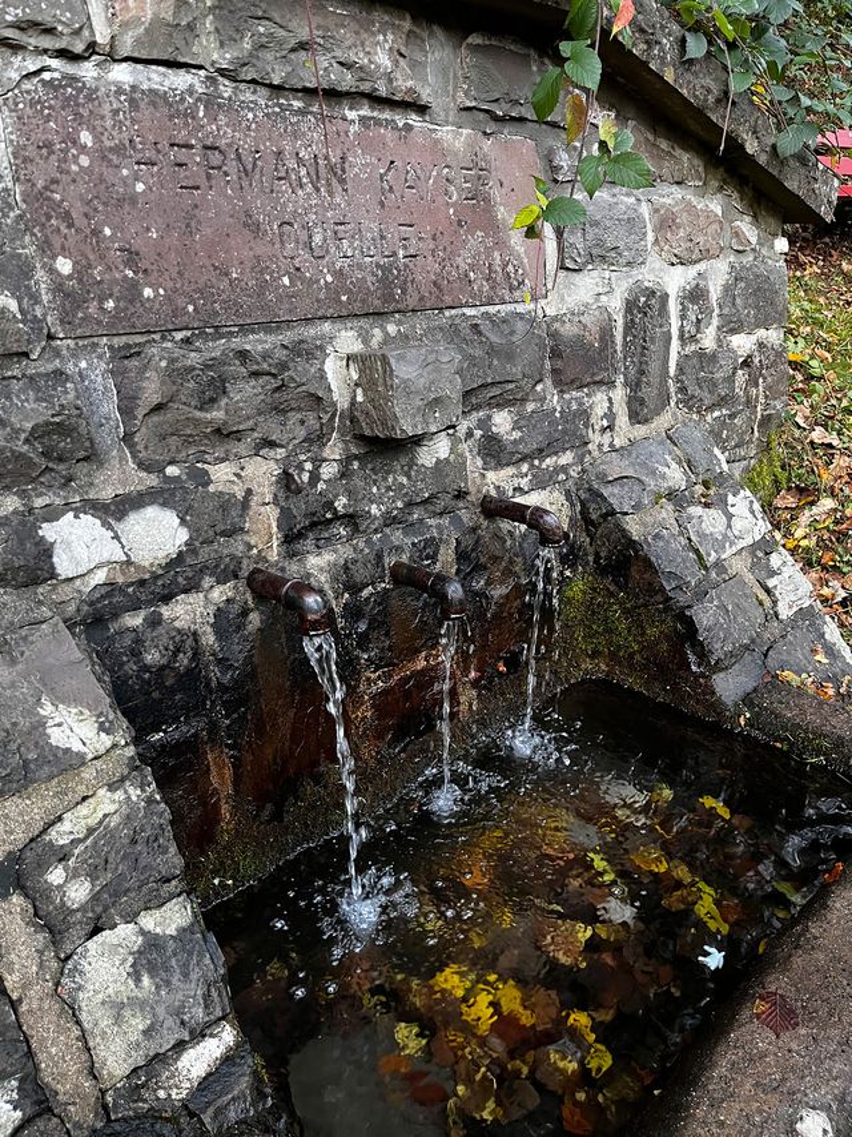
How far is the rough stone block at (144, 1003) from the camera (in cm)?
126.9
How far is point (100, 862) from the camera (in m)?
1.29
